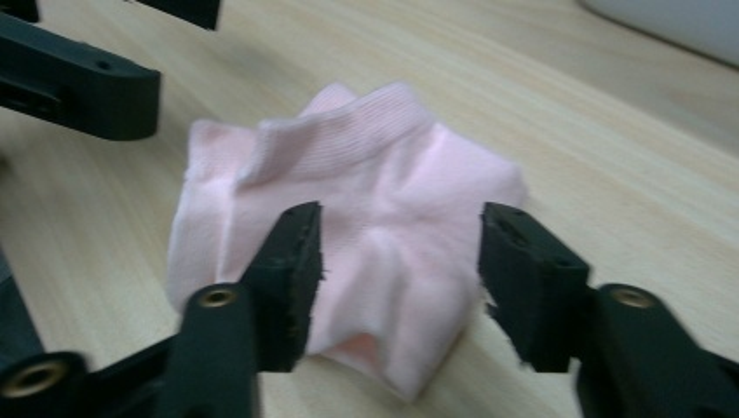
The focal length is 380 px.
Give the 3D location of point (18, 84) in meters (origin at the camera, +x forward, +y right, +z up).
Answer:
(0.089, -0.083, 0.030)

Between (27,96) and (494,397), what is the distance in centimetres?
14.8

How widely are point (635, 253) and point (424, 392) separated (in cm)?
8.6

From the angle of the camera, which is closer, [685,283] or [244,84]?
[685,283]

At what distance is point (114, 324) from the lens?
0.140m

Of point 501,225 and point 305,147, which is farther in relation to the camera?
point 305,147

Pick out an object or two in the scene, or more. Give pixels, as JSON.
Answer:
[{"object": "sock", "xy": [366, 235]}]

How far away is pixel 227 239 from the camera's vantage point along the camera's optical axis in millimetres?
104

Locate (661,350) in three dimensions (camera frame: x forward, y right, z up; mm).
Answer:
(53, 41, -20)

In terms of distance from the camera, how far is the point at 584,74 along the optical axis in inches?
6.71

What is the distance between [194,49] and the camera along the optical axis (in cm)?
22.1

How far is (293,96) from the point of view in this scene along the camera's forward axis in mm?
189

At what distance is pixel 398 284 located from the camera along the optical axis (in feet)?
0.350

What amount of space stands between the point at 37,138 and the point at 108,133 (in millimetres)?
141

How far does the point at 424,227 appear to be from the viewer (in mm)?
127

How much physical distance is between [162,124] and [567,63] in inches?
7.85

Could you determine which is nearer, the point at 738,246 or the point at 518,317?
the point at 518,317

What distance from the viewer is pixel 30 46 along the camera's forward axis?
8.9 cm
